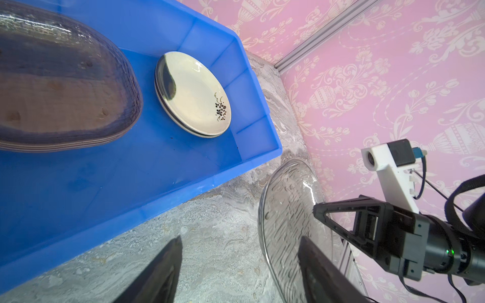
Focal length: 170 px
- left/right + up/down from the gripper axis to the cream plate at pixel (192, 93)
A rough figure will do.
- left: 0.08 metres, up: 0.03 metres
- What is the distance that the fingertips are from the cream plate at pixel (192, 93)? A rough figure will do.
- about 0.27 metres
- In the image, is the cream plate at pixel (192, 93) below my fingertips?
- no
